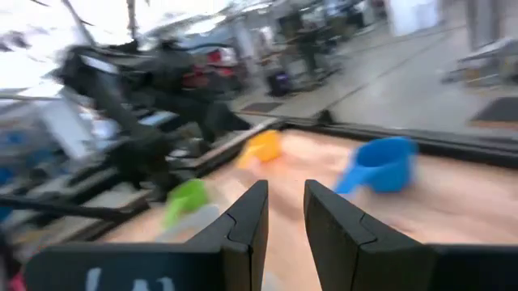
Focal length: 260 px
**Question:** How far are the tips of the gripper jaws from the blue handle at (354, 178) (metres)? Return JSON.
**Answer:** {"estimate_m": 0.261}

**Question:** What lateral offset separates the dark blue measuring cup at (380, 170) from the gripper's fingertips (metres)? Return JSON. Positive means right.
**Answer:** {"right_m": 0.139}

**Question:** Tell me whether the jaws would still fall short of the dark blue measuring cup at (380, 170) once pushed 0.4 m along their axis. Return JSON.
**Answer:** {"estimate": false}

